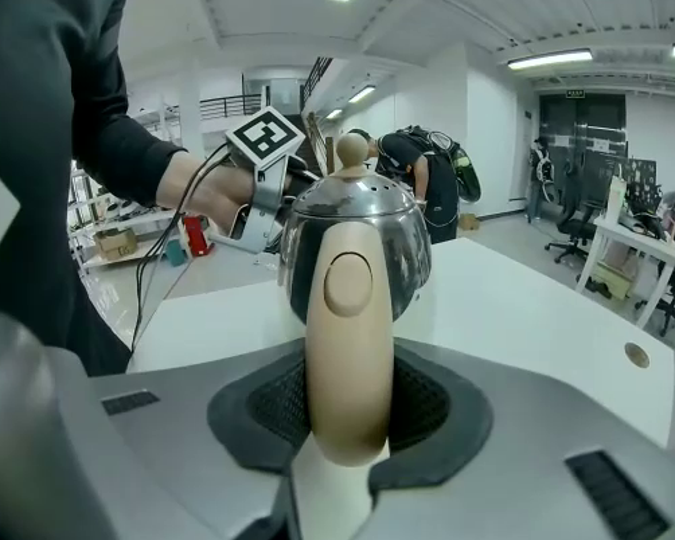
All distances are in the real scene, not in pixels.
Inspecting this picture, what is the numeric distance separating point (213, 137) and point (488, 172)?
28.519 ft

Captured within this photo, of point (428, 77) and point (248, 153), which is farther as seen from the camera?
point (428, 77)

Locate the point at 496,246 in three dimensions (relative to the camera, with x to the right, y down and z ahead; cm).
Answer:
(204.0, -24.3, 216.8)

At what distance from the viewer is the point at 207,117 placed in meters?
5.685

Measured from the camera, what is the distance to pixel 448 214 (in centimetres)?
118.6

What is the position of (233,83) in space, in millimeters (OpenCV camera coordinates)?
(-3880, -6386, 5003)

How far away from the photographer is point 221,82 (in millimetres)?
4800

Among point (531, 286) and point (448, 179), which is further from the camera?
point (448, 179)

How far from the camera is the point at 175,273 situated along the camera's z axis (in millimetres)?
2101

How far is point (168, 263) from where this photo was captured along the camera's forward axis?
2317mm

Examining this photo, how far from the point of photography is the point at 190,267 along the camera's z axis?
87.53 inches

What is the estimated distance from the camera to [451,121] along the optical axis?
2359 mm

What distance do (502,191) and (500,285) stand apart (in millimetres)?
3905

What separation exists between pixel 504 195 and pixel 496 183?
42.1cm

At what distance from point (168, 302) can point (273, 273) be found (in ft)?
5.547

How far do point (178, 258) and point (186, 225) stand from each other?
43.9 centimetres

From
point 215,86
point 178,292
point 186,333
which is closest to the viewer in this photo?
point 186,333

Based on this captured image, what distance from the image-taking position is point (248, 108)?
594.4 cm

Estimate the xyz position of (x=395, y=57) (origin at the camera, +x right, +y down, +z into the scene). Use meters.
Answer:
(0.916, -3.446, 2.156)

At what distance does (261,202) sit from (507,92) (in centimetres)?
452.1

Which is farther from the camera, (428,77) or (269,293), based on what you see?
(428,77)

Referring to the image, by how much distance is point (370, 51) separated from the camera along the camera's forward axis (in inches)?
80.51

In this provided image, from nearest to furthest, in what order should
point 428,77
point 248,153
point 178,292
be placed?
point 248,153, point 178,292, point 428,77
